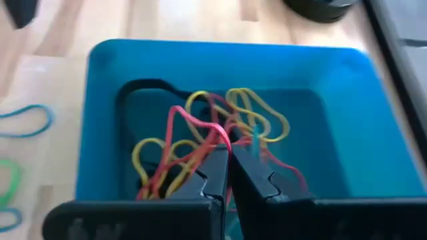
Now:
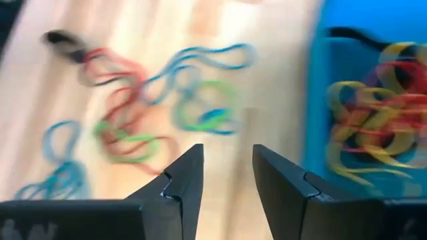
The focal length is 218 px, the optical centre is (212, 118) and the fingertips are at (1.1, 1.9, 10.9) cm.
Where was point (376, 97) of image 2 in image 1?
[176, 153]
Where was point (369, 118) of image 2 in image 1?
[169, 177]
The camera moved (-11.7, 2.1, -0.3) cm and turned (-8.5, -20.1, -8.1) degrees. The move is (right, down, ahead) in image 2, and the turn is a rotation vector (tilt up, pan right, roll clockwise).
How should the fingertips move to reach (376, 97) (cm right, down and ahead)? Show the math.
Same point in image 1: (176, 153)
Lens distortion: small
Without the rotation = (176, 153) rotated by (8.5, 20.1, 8.1) degrees = (251, 120)
Disparity in x = 251 - 376 = -125 px
Pixels from centre = 251 - 212 = 39 px
Depth = (focal length * move right - pixels from centre * move ahead) / disparity = (218 * (-11.7) - 39 * (-0.3)) / (-125) = (-2550.6 - (-11.7)) / (-125) = -2538.9 / (-125) = 20.3 cm
Right of the camera: about 15.6 cm
Down from the camera: about -2.0 cm
Offset = (right, down, depth) - fingertips = (15.6, -2.0, 20.3) - (1.1, 1.9, 10.9) = (14.5, -3.9, 9.4) cm
Between the fingers? no
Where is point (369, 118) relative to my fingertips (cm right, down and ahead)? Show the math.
Same point in image 1: (169, 177)
Lens distortion: small
Without the rotation = (169, 177) rotated by (8.5, 20.1, 8.1) degrees = (241, 142)
Disparity in x = 241 - 369 = -128 px
Pixels from centre = 241 - 212 = 29 px
Depth = (focal length * move right - pixels from centre * move ahead) / disparity = (218 * (-11.7) - 29 * (-0.3)) / (-128) = (-2550.6 - (-8.7)) / (-128) = -2541.9 / (-128) = 19.9 cm
Right of the camera: about 14.6 cm
Down from the camera: about 0.0 cm
Offset = (right, down, depth) - fingertips = (14.6, 0.0, 19.9) - (1.1, 1.9, 10.9) = (13.5, -1.9, 9.0) cm
Between the fingers? no
